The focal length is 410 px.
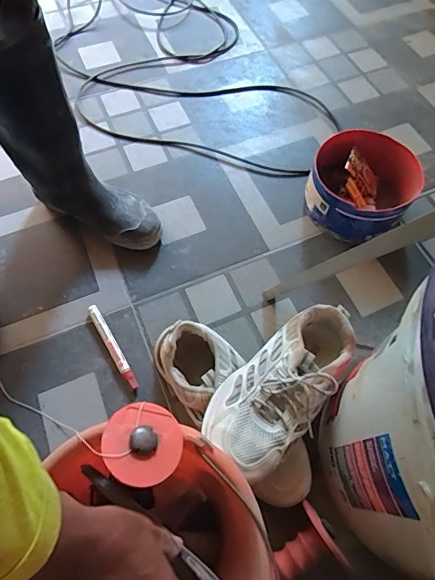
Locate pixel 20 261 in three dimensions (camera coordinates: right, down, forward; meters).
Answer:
(-0.339, -0.051, 0.698)

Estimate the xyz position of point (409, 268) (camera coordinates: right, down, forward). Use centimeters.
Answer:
(33.1, -4.0, 70.6)

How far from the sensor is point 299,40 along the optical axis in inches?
39.27

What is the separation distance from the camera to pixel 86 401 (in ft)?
1.968

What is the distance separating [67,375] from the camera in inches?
24.20

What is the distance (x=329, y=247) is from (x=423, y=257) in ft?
0.550

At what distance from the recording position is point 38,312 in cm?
65.5

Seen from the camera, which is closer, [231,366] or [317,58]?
[231,366]

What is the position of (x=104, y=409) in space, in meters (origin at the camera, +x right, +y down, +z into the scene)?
(-0.161, 0.168, 0.596)

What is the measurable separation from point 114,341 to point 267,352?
24.0 centimetres

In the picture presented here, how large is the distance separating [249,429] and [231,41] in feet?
3.074

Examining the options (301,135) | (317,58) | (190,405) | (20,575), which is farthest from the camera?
(317,58)

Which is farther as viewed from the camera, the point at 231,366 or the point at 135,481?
the point at 231,366

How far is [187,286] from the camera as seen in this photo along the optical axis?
2.233ft

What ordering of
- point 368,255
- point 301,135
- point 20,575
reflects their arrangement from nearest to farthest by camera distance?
point 20,575, point 368,255, point 301,135

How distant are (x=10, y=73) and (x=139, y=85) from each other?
498mm

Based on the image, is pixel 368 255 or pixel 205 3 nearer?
pixel 368 255

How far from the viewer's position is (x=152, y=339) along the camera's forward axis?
64.3 cm

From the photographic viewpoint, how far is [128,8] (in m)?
1.025

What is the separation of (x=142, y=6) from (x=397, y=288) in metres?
0.983

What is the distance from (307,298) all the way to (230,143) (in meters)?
0.377

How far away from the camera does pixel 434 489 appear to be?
0.255 meters

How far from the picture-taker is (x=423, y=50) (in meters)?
1.011
